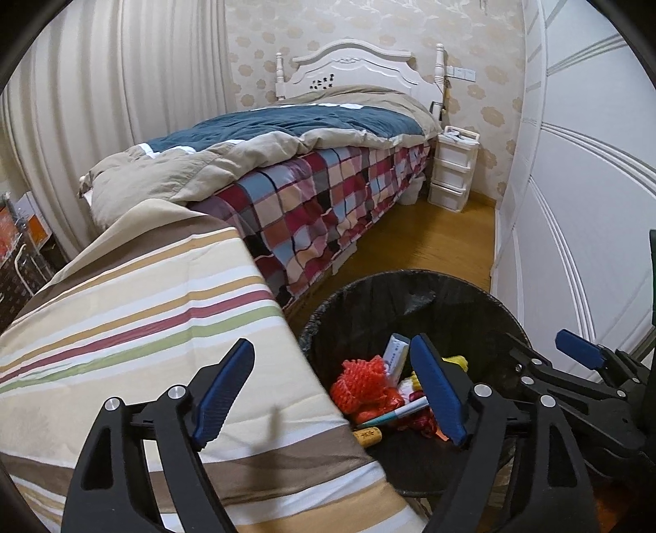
Q1. From where this photo was taken, how far away is the striped cloth at (135, 312)? I need it in mm. Format: JSON
A1. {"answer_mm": 182}

Q2. Of the two, the surface at (273, 256) and the surface at (305, 476), which one is farther back? Format: JSON
A2. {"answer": "surface at (273, 256)"}

Q3. In this picture, how far from the camera is the surface at (441, 238)? I need it in mm. Format: JSON
A3. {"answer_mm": 1363}

Q4. I need to know: is the surface at (382, 292) over 460mm from the camera? Format: JSON
A4. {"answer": false}

Q5. Estimate how far from the lens the surface at (166, 295) is. I need it in mm. Format: JSON
A5. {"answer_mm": 198}

Q6. Report the depth value at the surface at (139, 207). I need it in mm. Format: JSON
A6. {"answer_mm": 248}

